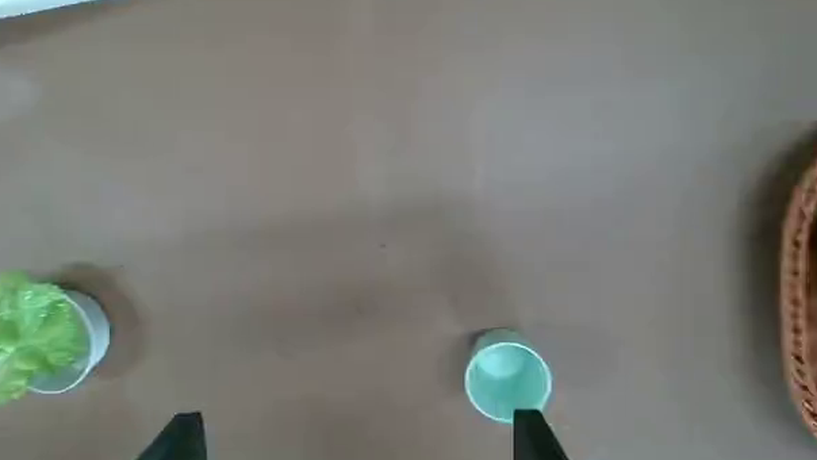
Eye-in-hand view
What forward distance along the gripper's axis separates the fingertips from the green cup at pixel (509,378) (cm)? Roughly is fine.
39 cm
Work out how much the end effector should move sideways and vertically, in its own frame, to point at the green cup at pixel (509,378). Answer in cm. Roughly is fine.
13 cm right, 15 cm down
